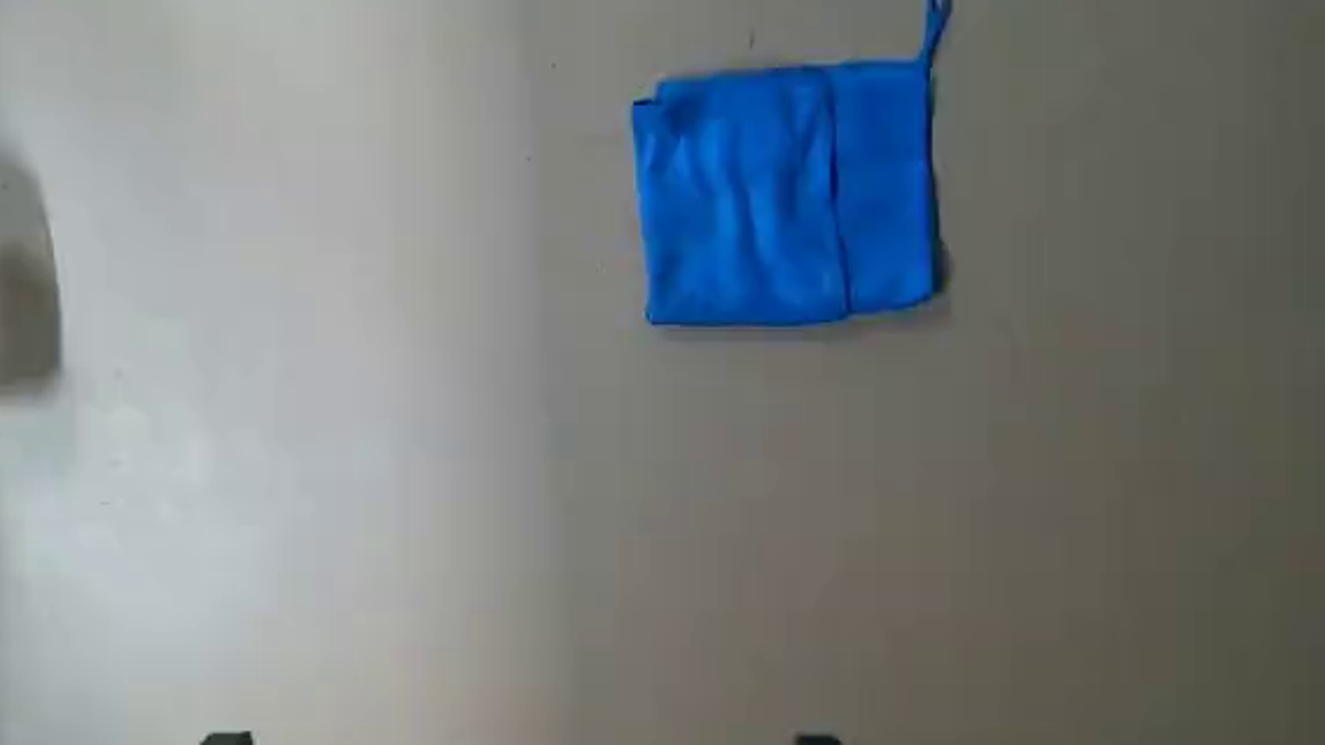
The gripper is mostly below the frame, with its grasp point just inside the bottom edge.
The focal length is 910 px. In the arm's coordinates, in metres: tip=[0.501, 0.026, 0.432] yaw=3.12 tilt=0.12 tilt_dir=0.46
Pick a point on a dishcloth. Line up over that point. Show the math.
Dishcloth: pixel (791, 192)
Where the gripper would land: (641, 398)
Error right in the image ≈ 0.088 m
Error up in the image ≈ 0.124 m
Image right, in the arm's axes = (cos(yaw), sin(yaw)) = (cos(3.12), sin(3.12)) = (-1.000, 0.022)
Image up, in the arm's axes = (-sin(yaw), cos(yaw)) = (-0.022, -1.000)
Move = error right * image right + error up * image up = 0.088 * (-1.000, 0.022) + 0.124 * (-0.022, -1.000) = (-0.091, -0.122) m
Target = tip + move = (0.501, 0.026) + (-0.091, -0.122) = (0.410, -0.096) m
Length of the move = sqrt((-0.091)^2 + (-0.122)^2) = 0.152 m
Lined up already (within 0.02 m)? 0.152 >= 0.02, so no
